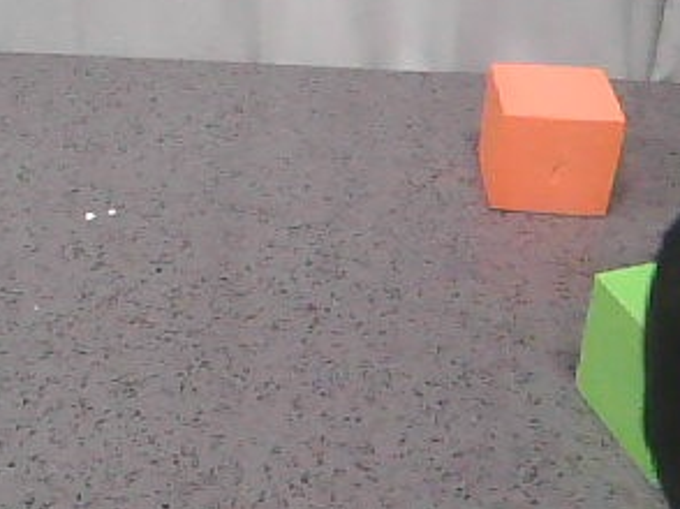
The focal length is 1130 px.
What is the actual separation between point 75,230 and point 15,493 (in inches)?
6.79

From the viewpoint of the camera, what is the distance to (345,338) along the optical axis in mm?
533

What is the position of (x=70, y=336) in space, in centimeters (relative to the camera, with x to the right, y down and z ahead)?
(-12.3, 3.7, 52.2)

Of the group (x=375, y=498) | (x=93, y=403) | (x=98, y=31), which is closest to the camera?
(x=375, y=498)

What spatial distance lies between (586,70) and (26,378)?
34.1cm

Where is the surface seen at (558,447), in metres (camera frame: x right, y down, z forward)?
(0.089, 0.078, 0.488)

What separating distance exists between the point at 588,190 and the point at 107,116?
0.29 meters

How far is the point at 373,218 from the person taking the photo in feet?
2.01

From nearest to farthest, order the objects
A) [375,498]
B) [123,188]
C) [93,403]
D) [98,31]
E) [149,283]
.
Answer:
[375,498]
[93,403]
[149,283]
[123,188]
[98,31]

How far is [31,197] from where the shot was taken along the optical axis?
0.61m

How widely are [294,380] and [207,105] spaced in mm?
249

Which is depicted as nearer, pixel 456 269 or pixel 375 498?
pixel 375 498

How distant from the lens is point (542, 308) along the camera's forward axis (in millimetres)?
560

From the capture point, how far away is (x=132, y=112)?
68.9 centimetres

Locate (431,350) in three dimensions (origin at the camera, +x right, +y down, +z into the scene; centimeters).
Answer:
(4.1, 4.3, 53.1)

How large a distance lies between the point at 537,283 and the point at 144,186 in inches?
8.54

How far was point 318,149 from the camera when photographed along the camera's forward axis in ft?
2.18

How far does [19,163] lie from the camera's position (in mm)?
634

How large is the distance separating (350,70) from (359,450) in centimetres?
33.4

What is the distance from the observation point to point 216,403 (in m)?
0.50

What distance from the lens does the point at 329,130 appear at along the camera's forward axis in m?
0.68

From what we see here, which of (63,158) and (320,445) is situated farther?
(63,158)

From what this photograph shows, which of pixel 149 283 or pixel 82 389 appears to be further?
pixel 149 283
